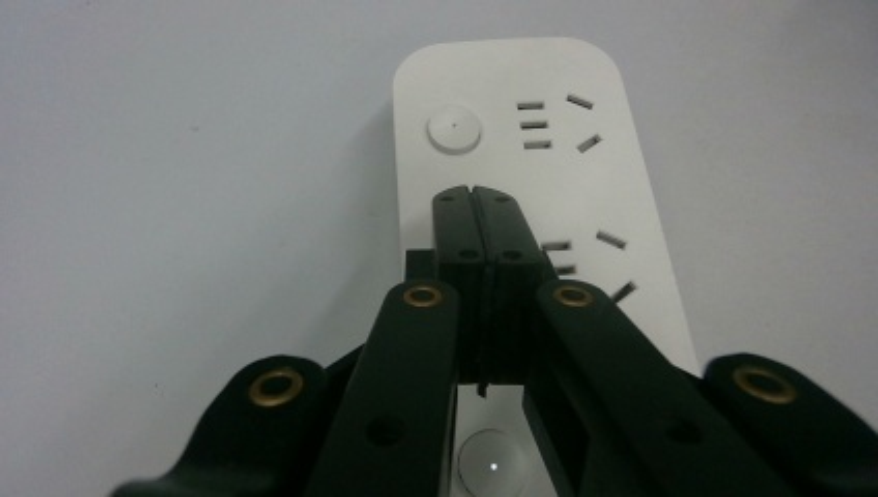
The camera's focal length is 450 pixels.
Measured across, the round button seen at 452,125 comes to 1.4 cm.
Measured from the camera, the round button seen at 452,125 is 12.5 cm away.
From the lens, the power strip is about 12.8 cm away.
